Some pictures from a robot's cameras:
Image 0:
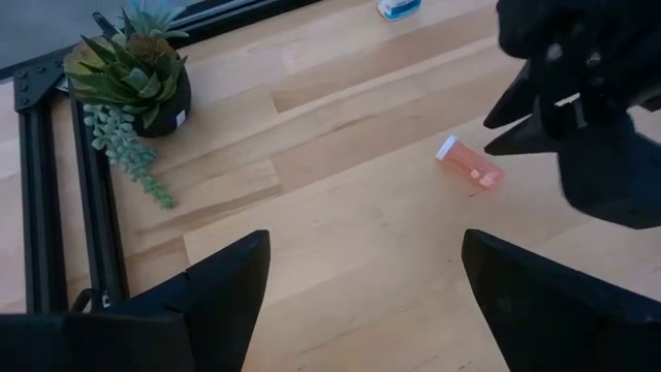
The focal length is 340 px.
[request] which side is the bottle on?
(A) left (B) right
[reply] (B) right
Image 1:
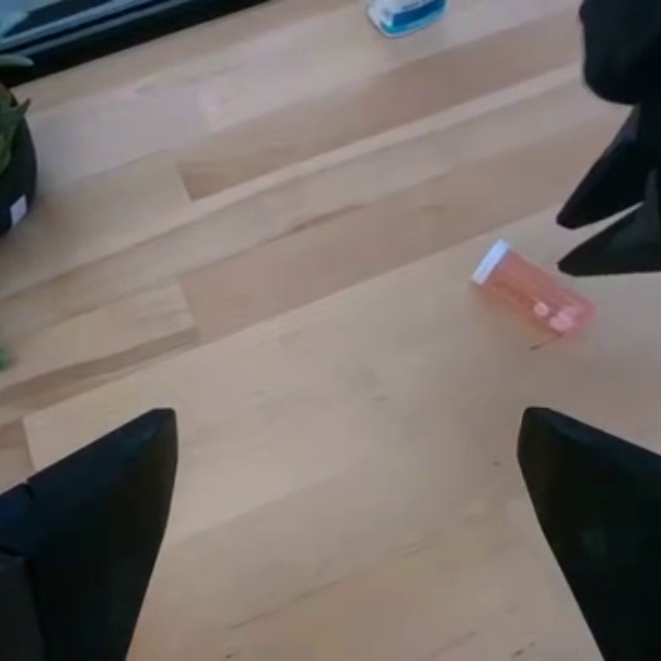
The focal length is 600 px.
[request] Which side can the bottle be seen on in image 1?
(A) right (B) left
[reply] (A) right
